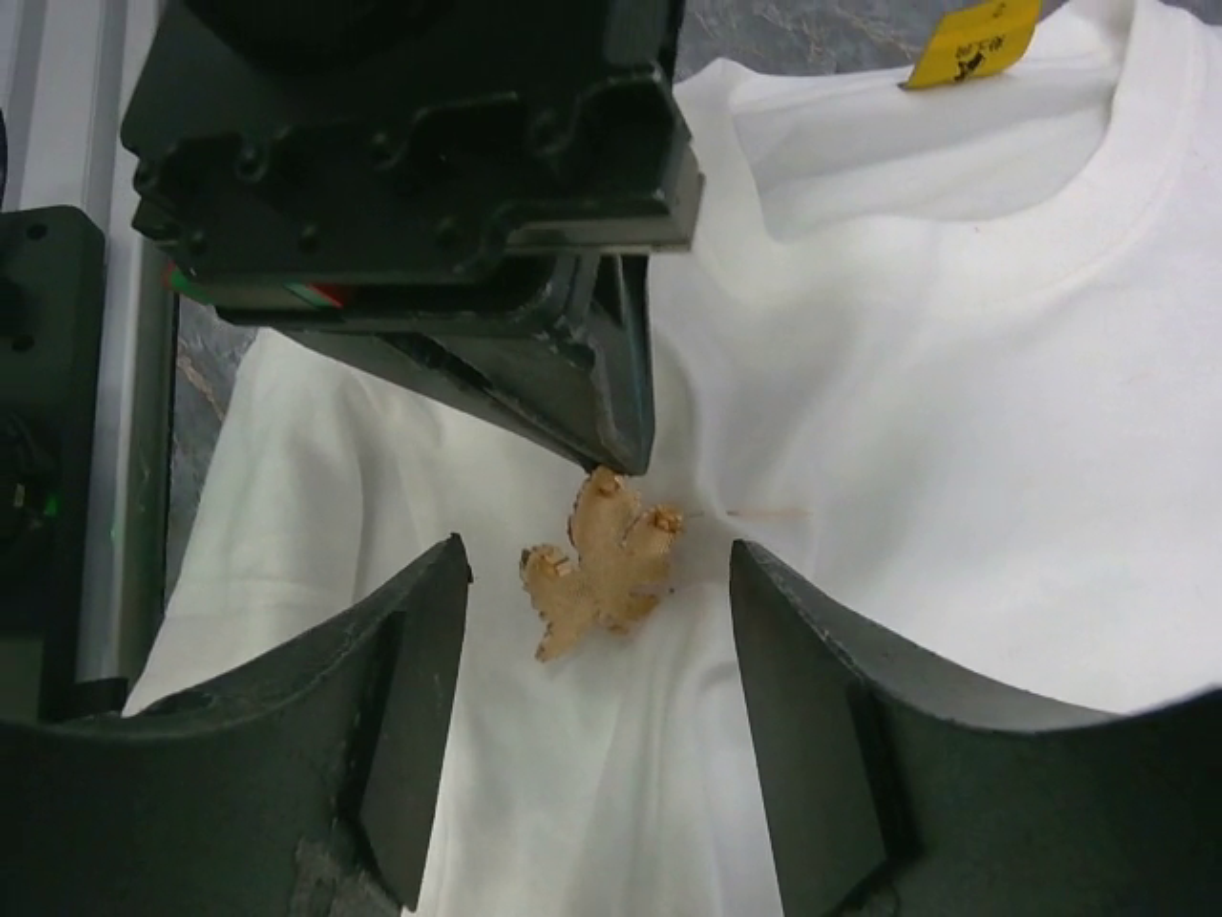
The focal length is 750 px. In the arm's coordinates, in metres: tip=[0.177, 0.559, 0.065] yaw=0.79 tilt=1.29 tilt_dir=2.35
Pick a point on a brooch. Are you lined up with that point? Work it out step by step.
Brooch: at (608, 564)
Spot straight below the gripper: (596, 591)
Offset right in the image: about 0.003 m
Offset up in the image: about 0.006 m
Image right, in the arm's axes = (cos(yaw), sin(yaw)) = (cos(0.79), sin(0.79)) = (0.704, 0.710)
Image up, in the arm's axes = (-sin(yaw), cos(yaw)) = (-0.710, 0.704)
Move = offset right * image right + offset up * image up = 0.003 * (0.704, 0.710) + 0.006 * (-0.710, 0.704) = (-0.002, 0.006) m
Target = tip + move = (0.177, 0.559) + (-0.002, 0.006) = (0.175, 0.565) m
Length of the move = sqrt((-0.002)^2 + 0.006^2) = 0.006 m
Lined up (within 0.02 m)? 0.006 < 0.02, so yes
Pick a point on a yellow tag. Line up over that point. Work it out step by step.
Yellow tag: at (970, 39)
Spot straight below the gripper: (596, 591)
Offset right in the image: about 0.111 m
Offset up in the image: about 0.158 m
Image right, in the arm's axes = (cos(yaw), sin(yaw)) = (cos(0.79), sin(0.79)) = (0.704, 0.710)
Image up, in the arm's axes = (-sin(yaw), cos(yaw)) = (-0.710, 0.704)
Move = offset right * image right + offset up * image up = 0.111 * (0.704, 0.710) + 0.158 * (-0.710, 0.704) = (-0.034, 0.190) m
Target = tip + move = (0.177, 0.559) + (-0.034, 0.190) = (0.143, 0.749) m
Length of the move = sqrt((-0.034)^2 + 0.190^2) = 0.193 m
Lined up before moving (within 0.02 m)? 0.193 >= 0.02, so no
